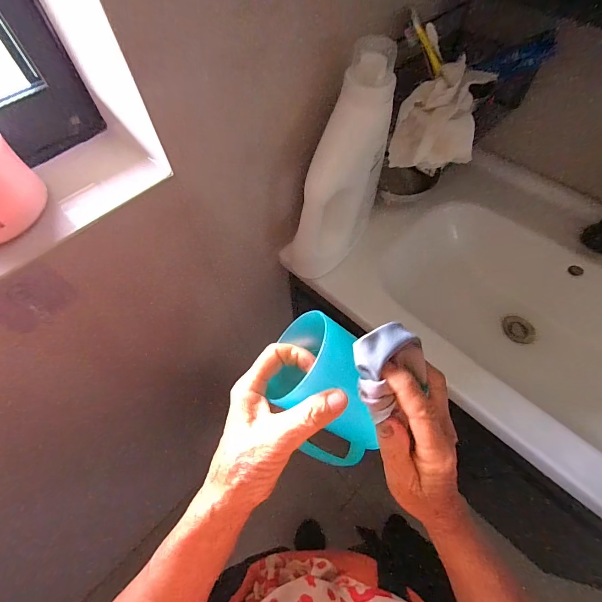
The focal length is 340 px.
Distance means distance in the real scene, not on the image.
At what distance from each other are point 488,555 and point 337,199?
0.40 m

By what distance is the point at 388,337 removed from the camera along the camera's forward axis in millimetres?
239

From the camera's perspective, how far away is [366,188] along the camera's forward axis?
481 mm

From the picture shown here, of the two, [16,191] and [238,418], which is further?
[16,191]

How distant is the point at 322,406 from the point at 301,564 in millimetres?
262

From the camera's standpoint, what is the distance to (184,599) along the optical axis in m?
0.23

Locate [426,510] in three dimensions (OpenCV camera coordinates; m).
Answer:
(0.094, 0.156, 0.252)

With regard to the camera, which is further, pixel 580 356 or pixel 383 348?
pixel 580 356

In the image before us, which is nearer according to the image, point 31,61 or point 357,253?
point 31,61

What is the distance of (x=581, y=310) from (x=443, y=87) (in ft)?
1.52

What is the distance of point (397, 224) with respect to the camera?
623 millimetres

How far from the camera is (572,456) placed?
1.421 ft

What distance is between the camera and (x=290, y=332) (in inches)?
11.65

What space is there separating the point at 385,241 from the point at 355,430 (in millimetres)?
427

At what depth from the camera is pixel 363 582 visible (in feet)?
1.17

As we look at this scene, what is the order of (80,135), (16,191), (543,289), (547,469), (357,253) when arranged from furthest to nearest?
(543,289) > (357,253) > (547,469) > (80,135) > (16,191)

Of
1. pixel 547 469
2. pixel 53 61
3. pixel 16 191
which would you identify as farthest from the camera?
pixel 547 469

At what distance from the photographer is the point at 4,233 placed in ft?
1.00

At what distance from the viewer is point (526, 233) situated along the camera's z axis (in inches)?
25.12

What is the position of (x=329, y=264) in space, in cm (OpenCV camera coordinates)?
(4.7, -6.1, 56.2)

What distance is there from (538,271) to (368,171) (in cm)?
42.6

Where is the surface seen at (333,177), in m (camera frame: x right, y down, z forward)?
(0.042, -0.160, 0.434)

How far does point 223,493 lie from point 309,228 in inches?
13.91
